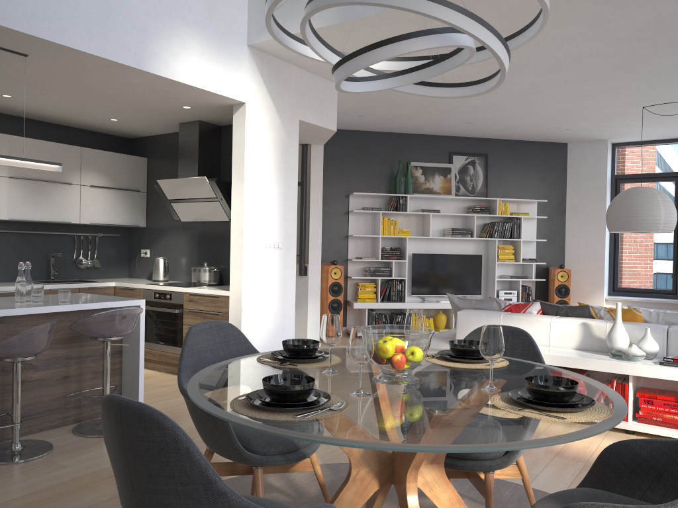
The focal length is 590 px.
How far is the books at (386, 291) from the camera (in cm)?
856.9
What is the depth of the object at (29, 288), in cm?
390.5
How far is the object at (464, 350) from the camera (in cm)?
257.1
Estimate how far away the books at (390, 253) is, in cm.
857.6
